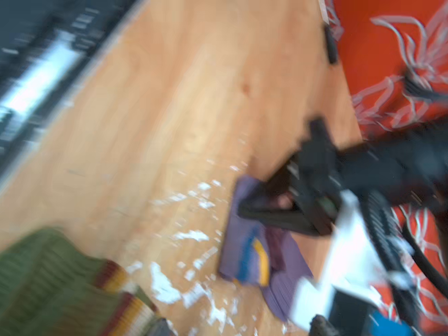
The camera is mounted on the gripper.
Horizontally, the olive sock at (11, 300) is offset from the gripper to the left.
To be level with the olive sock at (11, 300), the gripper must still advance 0.013 m.
